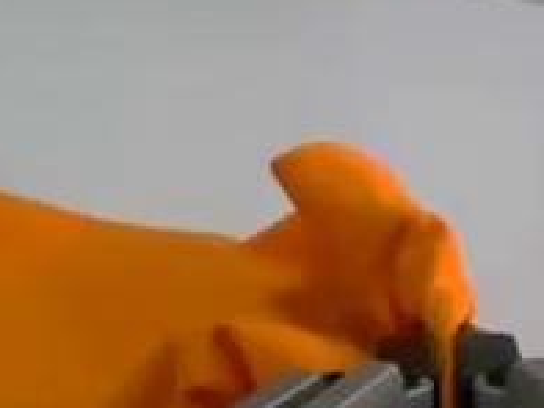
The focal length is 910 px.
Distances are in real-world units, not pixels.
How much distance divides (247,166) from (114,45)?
10.9 centimetres

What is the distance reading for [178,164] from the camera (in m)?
0.386

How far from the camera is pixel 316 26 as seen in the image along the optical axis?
1.674 feet

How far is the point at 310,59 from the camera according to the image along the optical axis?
476 millimetres

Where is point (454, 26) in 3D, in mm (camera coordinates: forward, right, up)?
(545, 113, 110)

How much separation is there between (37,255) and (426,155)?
19.1cm

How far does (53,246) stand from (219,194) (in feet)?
0.269

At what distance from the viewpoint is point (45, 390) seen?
27.7cm

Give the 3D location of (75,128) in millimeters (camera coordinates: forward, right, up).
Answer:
(393, -80, 33)

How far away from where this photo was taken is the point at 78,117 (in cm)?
39.9

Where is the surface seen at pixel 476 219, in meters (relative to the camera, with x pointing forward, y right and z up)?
(0.391, 0.090, -0.007)

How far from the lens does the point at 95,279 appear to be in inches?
11.77

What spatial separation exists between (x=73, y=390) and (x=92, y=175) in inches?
4.42

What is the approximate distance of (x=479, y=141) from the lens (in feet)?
1.452

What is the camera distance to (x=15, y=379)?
0.907 feet

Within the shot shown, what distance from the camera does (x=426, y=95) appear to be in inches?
18.47
